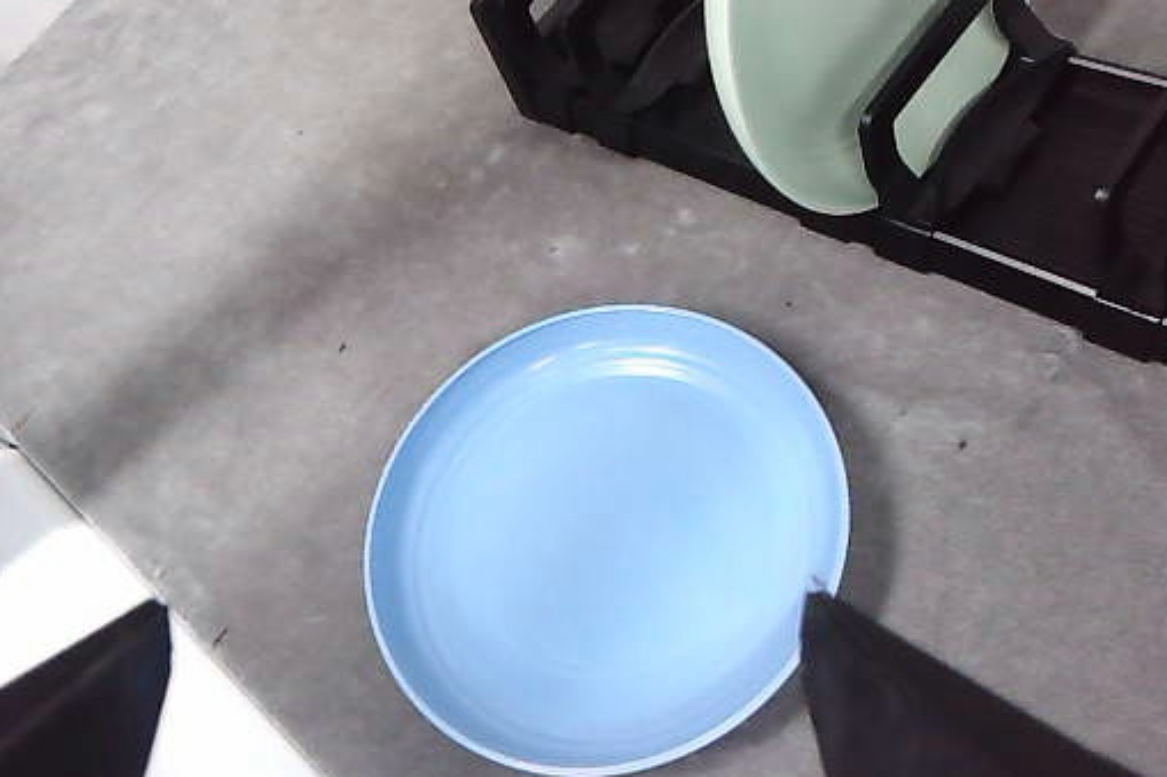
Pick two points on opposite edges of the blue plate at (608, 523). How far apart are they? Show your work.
Real span: about 19.7 cm
Edge pixels: (492, 757), (717, 321)
Span in the image = sqrt((717 - 492)^2 + (757 - 321)^2) = 491 px
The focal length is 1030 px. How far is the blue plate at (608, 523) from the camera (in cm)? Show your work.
Depth = focal length * real span / span in the image = 1030 * 19.7 / 491 = 41.3 cm
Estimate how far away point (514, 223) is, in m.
0.545
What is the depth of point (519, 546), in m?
0.439
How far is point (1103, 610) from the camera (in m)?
0.350
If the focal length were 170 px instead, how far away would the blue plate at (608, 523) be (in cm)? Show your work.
Depth = focal length * real span / span in the image = 170 * 19.7 / 491 = 6.8 cm
